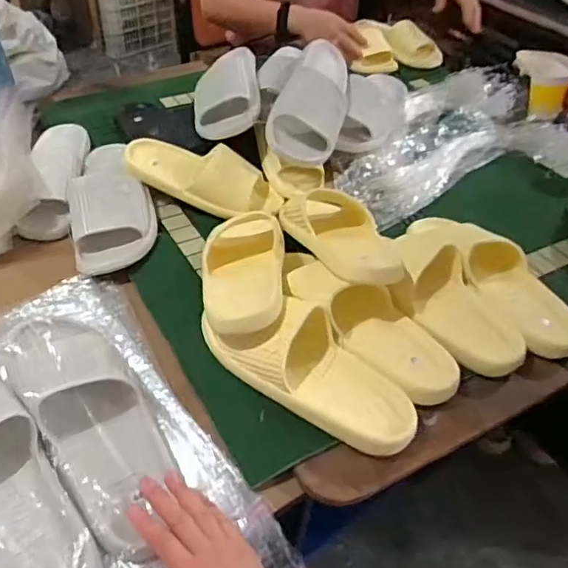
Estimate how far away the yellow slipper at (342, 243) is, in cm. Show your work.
Opposite edges: (298, 195), (398, 282)
Actual span across the view ≈ 18.4 cm
Span in pixels = sqrt((398 - 298)^2 + (282 - 195)^2) = 133 px
Focal length ≈ 560 px
Distance from the camera = focal length * actual span / span in pixels = 560 * 18.4 / 133 = 77.5 cm
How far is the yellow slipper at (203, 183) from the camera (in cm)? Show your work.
Opposite edges: (128, 142), (278, 210)
Actual span across the view ≈ 25.7 cm
Span in pixels = sqrt((278 - 128)^2 + (210 - 142)^2) = 165 px
Distance from the camera = focal length * actual span / span in pixels = 560 * 25.7 / 165 = 87.2 cm
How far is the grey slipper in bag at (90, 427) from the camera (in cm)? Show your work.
Opposite edges: (26, 323), (150, 558)
Actual span across the view ≈ 26.9 cm
Span in pixels = sqrt((150 - 26)^2 + (558 - 323)^2) = 266 px
Distance from the camera = focal length * actual span / span in pixels = 560 * 26.9 / 266 = 56.6 cm
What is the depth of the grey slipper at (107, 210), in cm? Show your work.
Opposite edges: (110, 144), (109, 274)
Actual span across the view ≈ 19.8 cm
Span in pixels = sqrt((110 - 109)^2 + (274 - 144)^2) = 130 px
Distance from the camera = focal length * actual span / span in pixels = 560 * 19.8 / 130 = 85.3 cm
